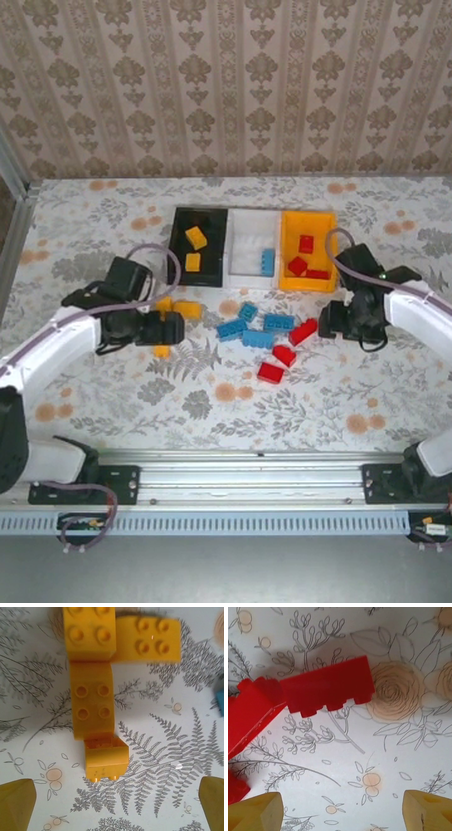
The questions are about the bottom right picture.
width of the long red brick located at (328,693) in scene (mm):
24
closest to lens, the flower-printed tabletop located at (424,727) or the long red brick located at (328,693):
long red brick
the long red brick located at (328,693) estimated length (mm):
47
